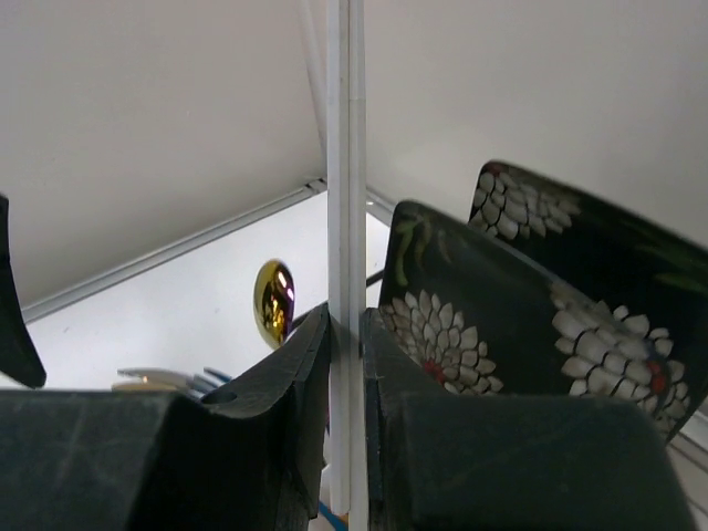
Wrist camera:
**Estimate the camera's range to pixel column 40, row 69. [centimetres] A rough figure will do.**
I'd estimate 54cm.

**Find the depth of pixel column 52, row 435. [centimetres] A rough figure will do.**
Roughly 3cm from the viewpoint.

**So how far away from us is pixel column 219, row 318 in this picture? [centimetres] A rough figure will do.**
Roughly 56cm from the viewpoint.

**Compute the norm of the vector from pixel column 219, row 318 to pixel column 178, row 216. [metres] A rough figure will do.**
roughly 0.27m

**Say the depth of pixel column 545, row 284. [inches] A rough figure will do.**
9in.

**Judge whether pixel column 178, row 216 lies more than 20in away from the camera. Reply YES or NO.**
YES

